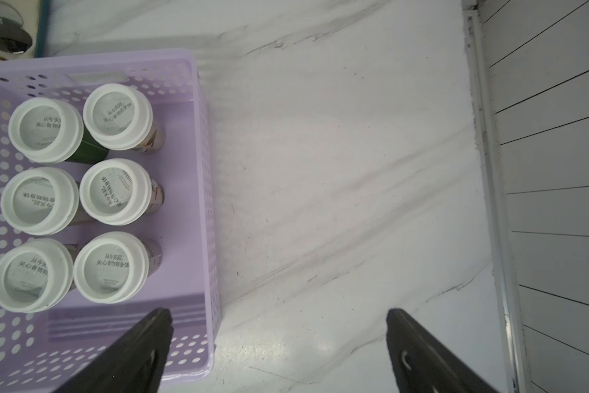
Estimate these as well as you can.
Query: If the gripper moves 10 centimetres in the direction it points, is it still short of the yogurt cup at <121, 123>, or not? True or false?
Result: true
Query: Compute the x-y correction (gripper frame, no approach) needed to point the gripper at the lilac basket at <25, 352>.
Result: left: 31.1 centimetres; down: 19.7 centimetres
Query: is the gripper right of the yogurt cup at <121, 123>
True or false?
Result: true
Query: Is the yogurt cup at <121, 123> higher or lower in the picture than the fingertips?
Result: higher
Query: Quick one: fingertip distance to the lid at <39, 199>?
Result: 32.1 centimetres
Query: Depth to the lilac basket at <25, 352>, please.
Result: 27.3 centimetres
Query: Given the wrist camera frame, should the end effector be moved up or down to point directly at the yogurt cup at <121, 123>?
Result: up
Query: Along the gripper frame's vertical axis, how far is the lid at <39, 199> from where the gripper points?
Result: down: 3.2 centimetres
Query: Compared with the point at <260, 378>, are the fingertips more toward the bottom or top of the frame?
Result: top
